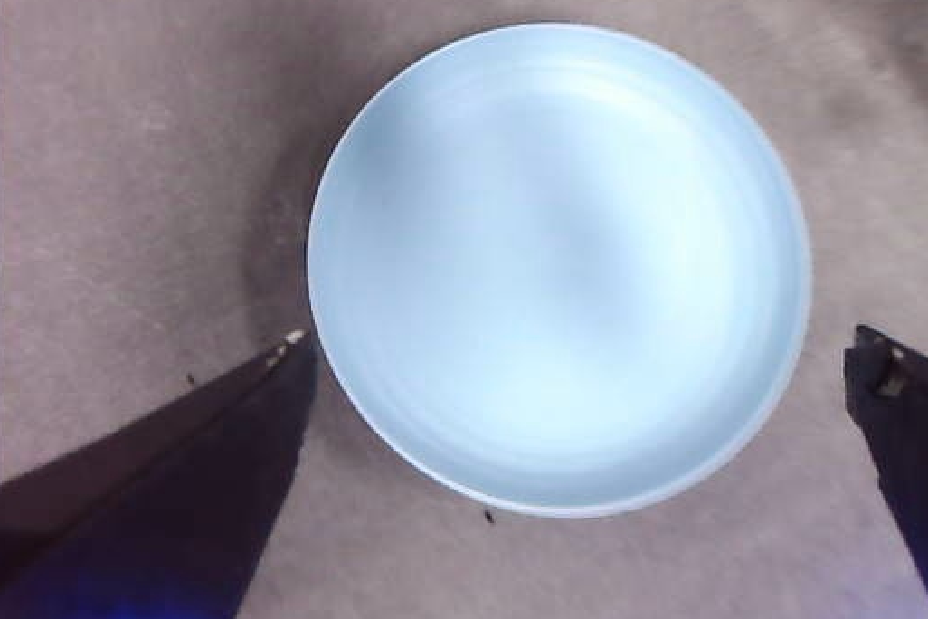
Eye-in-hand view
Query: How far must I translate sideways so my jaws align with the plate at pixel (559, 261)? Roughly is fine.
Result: 10 millimetres left
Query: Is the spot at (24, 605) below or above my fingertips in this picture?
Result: below
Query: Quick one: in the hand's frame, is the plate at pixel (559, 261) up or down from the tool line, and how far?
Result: 78 millimetres down
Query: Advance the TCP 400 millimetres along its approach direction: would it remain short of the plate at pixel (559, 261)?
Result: no
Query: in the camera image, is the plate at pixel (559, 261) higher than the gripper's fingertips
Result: yes
